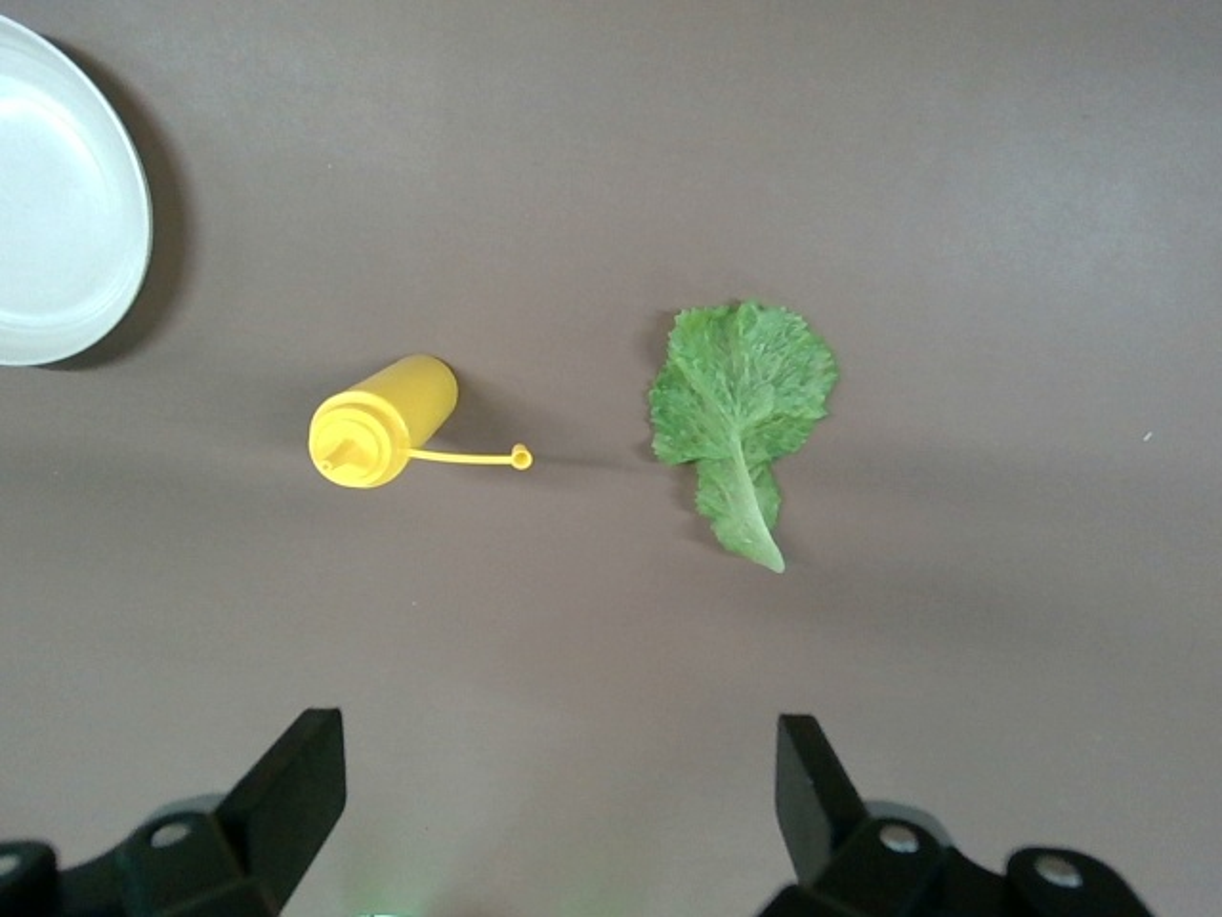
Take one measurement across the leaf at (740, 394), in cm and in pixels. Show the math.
Physical span ≈ 14.0 cm
Edge pixels: (706, 517), (765, 306)
Span in pixels = sqrt((765 - 706)^2 + (517 - 306)^2) = 219 px
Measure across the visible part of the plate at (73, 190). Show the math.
Physical span ≈ 16.2 cm
Edge pixels: (76, 67), (76, 352)
Span in pixels = 352 - 67 = 285 px
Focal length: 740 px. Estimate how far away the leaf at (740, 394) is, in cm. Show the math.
Depth = focal length * physical span / span in pixels = 740 * 14.0 / 219 = 47.3 cm
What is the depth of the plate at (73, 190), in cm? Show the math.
Depth = focal length * physical span / span in pixels = 740 * 16.2 / 285 = 42.1 cm
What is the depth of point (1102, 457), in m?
0.493
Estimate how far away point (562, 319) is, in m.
0.471
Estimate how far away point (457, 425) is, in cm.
49.1
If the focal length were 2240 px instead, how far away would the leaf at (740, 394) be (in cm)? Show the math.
Depth = focal length * physical span / span in pixels = 2240 * 14.0 / 219 = 143.2 cm
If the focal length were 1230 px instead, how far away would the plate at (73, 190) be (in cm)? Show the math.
Depth = focal length * physical span / span in pixels = 1230 * 16.2 / 285 = 69.9 cm
